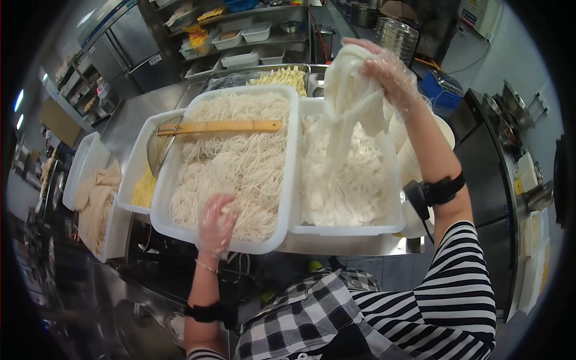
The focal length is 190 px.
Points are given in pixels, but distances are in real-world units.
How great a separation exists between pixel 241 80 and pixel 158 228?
84.3cm

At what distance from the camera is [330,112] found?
1.041 feet

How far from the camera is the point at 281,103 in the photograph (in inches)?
21.49

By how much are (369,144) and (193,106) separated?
24.99 inches

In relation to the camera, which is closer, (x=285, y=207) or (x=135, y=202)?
(x=285, y=207)

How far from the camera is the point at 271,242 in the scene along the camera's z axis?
40.0cm

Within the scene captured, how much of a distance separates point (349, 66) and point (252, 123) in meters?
0.33

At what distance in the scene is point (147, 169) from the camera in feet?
2.00

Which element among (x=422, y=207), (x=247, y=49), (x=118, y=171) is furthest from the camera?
(x=247, y=49)

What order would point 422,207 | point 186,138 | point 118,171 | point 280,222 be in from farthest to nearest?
point 118,171 → point 186,138 → point 280,222 → point 422,207

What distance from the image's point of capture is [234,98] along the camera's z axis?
588 mm

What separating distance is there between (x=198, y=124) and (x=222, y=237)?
1.224ft

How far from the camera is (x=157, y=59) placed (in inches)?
49.54

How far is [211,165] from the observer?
49.7 cm

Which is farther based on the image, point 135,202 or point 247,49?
point 247,49

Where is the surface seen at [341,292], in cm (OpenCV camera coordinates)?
(7.6, 15.7, 21.8)

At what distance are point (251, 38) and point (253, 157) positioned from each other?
5.711 ft

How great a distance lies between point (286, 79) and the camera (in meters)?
0.81

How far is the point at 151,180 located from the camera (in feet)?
1.95

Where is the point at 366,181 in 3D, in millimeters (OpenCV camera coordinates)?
(231, 2, 510)

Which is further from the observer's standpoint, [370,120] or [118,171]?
[118,171]

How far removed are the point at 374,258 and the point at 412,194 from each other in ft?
4.11

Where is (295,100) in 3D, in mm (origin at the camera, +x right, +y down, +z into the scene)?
(25, -256, 551)
